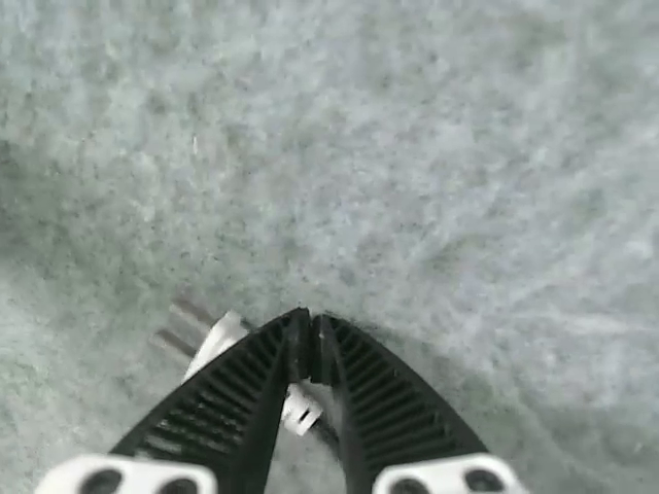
Q: what's the real distance point column 350, row 313 to point column 218, row 235
Report lengths in cm. Format: JSON
A: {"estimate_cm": 4.3}
Q: How far does the camera sit from point column 624, row 429 (cm)? Format: JSON
A: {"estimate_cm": 10.9}
Q: Give me the range from the camera to point column 350, row 313. Report lengths in cm. Format: JSON
A: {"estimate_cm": 12.5}
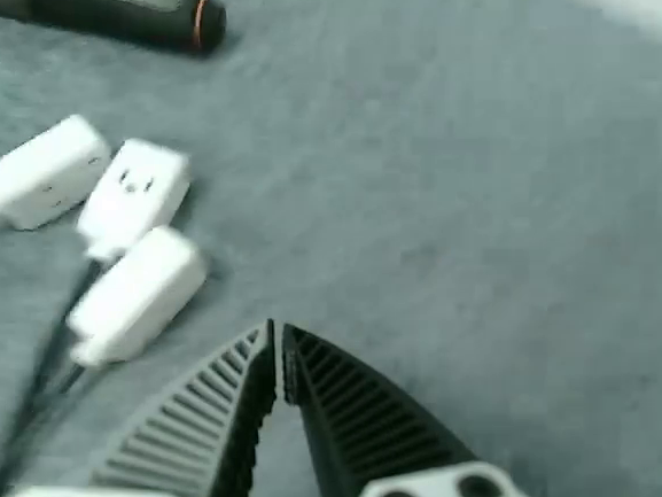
Q: what's the real distance the black cylinder @ column 110, row 10 to point column 288, row 197
Report lengths in cm. Format: JSON
A: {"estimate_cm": 14.4}
Q: How far does the camera sit from the black cylinder @ column 110, row 10 (cm)? Format: JSON
A: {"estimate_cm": 27.6}
Q: Give me the range from the camera to point column 551, row 301. Report lengths in cm. Format: JSON
A: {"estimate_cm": 23.2}
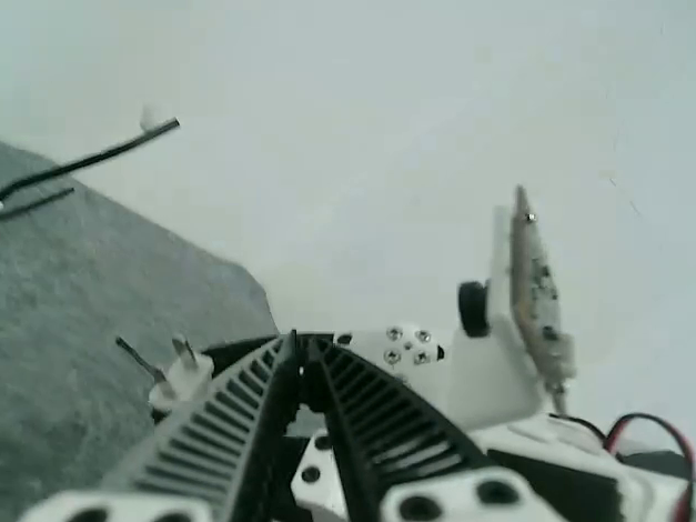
Q: what's the real distance point column 90, row 78 to point column 471, row 194
Report lengths in cm. Format: JSON
A: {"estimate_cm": 49.5}
Q: How far does the camera sit from point column 391, row 213 (cm)? Format: JSON
A: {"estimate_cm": 75.7}
Q: Give me the range from the camera to point column 89, row 444. Report lengths in cm. Format: JSON
A: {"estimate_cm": 33.1}
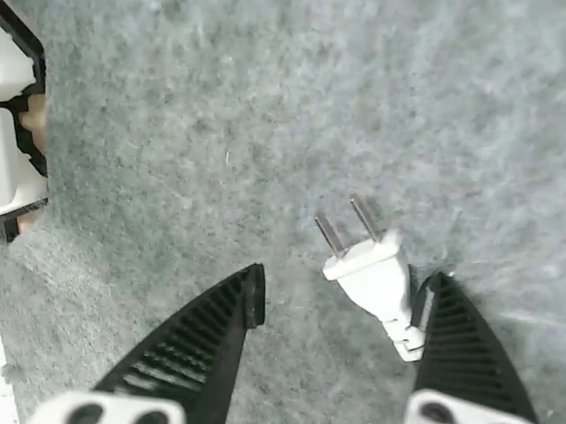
Q: what's the real distance the white two-prong plug @ column 374, row 270 to point column 432, row 107
Report lengths in cm. Format: JSON
A: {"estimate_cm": 5.1}
Q: How far does the camera sit from the white two-prong plug @ column 374, row 270 (cm)? Format: JSON
A: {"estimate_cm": 12.5}
Q: Give me the range from the camera to point column 348, row 327. Report lengths in cm. Format: JSON
A: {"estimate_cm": 14.0}
